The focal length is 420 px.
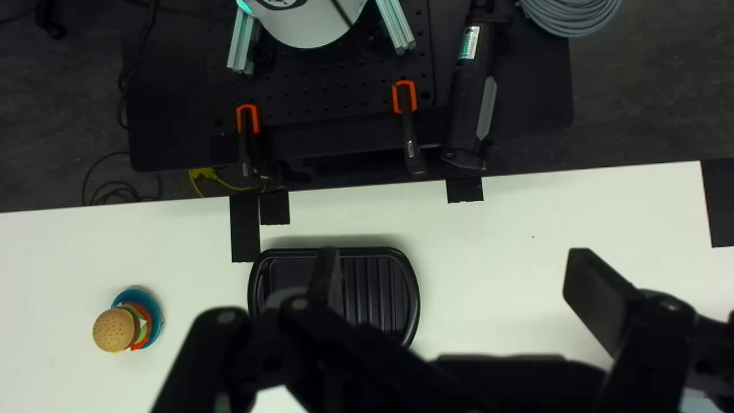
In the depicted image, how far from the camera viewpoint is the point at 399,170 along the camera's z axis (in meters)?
0.616

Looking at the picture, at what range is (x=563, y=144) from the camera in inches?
50.79

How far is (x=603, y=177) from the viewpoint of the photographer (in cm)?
56.2

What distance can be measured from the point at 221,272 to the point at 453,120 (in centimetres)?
43.2

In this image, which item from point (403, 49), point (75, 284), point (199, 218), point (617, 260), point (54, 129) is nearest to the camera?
point (403, 49)

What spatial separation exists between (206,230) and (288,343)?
2.005 feet

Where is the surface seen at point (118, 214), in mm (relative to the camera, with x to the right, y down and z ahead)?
(-420, 13, 707)

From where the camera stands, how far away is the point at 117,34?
5.366 ft

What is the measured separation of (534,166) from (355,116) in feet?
3.042

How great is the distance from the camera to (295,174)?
0.650m

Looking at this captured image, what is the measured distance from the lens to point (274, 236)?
65.2cm

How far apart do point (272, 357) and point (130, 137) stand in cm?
60.6

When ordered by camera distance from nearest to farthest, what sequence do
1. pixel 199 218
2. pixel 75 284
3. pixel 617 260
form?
1. pixel 617 260
2. pixel 199 218
3. pixel 75 284

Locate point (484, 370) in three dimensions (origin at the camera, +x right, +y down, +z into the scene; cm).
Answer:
(2.5, 3.6, 9.3)

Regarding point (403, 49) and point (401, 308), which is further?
point (401, 308)

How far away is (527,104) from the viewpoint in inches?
19.80

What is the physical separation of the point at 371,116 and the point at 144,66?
337 mm

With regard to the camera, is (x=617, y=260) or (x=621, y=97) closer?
(x=617, y=260)

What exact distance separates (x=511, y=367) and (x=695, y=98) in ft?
4.871

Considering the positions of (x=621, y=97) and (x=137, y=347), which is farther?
(x=621, y=97)

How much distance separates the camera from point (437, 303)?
60.6 centimetres

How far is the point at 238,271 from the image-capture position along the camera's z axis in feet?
2.183

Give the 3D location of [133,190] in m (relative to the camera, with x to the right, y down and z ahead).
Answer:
(-0.909, -0.064, 1.626)
